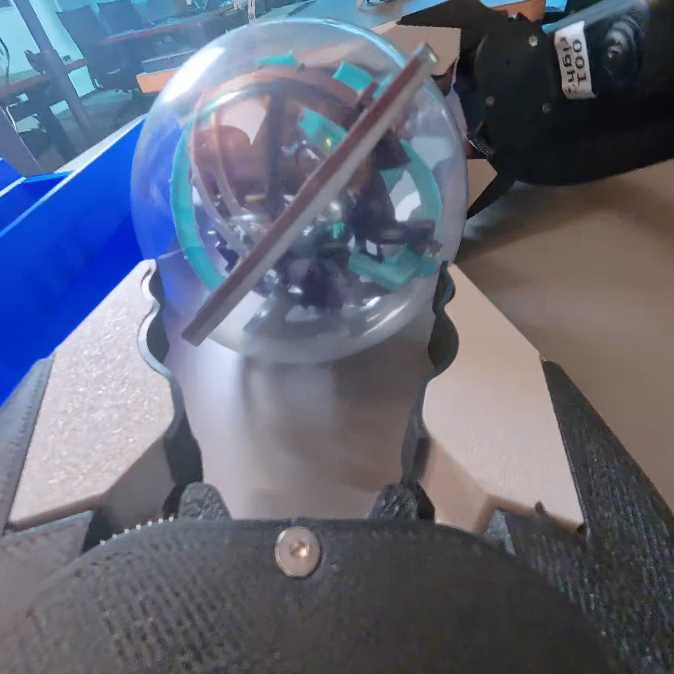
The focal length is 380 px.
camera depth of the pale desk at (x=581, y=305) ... 8.9 in
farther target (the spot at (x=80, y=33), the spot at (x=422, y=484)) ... the spot at (x=80, y=33)
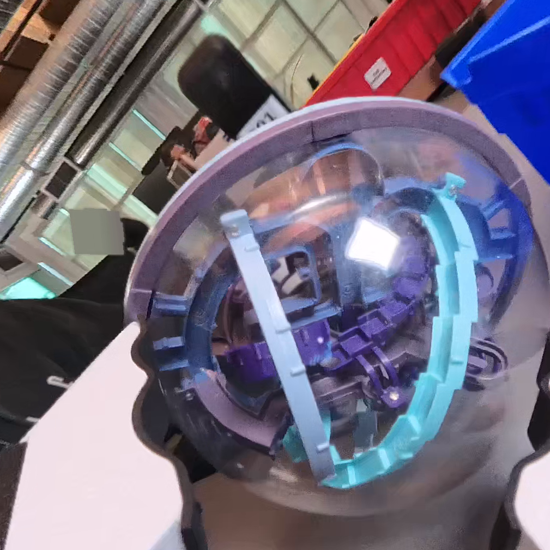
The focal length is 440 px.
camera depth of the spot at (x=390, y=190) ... 5.0 in
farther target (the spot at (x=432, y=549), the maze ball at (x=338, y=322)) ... the spot at (x=432, y=549)
